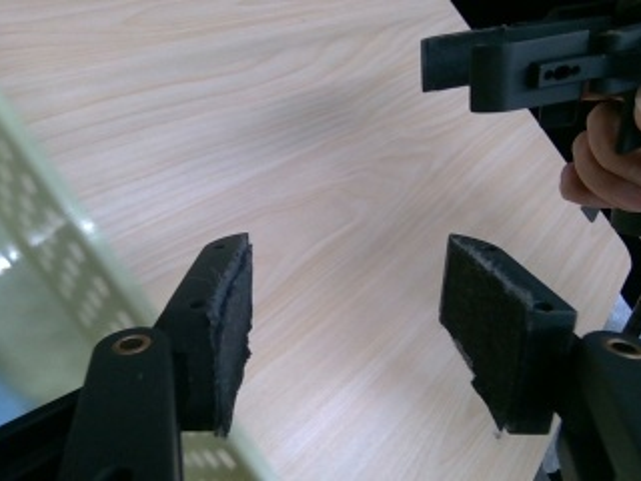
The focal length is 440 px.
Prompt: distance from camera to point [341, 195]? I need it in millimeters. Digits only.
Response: 321

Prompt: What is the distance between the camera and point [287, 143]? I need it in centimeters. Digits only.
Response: 31

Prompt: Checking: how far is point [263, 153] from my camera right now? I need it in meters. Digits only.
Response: 0.30

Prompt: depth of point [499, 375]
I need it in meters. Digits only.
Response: 0.08

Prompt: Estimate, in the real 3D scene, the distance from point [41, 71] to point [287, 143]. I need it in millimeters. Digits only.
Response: 155

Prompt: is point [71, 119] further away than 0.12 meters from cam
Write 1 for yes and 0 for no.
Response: 1

